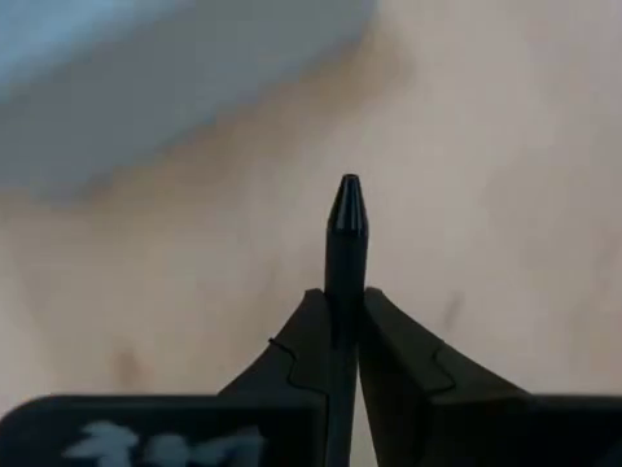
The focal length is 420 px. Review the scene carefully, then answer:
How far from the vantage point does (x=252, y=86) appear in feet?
0.547

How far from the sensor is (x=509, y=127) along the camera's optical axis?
0.187 m

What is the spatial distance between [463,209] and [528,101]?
6.0cm

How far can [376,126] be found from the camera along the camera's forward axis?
185 mm

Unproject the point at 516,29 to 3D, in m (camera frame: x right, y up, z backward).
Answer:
(0.096, 0.096, -0.197)

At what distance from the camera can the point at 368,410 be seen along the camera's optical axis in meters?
0.086

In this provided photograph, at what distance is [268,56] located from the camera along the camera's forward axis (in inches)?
6.09

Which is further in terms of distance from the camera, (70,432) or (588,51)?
(588,51)

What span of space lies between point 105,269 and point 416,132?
14.4cm

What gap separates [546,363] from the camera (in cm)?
16.8

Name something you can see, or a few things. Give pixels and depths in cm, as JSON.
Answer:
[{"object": "black pen", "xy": [346, 227], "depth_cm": 9.2}]

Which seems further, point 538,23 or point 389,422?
point 538,23

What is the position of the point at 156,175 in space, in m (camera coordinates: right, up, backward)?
(-0.066, 0.025, -0.177)

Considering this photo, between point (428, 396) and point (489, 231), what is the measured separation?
0.447 ft

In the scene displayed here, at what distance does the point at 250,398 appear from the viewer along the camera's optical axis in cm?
3.5

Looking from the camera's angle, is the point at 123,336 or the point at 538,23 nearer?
the point at 123,336

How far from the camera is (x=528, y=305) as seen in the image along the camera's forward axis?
6.80 inches

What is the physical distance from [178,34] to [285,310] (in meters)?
0.105
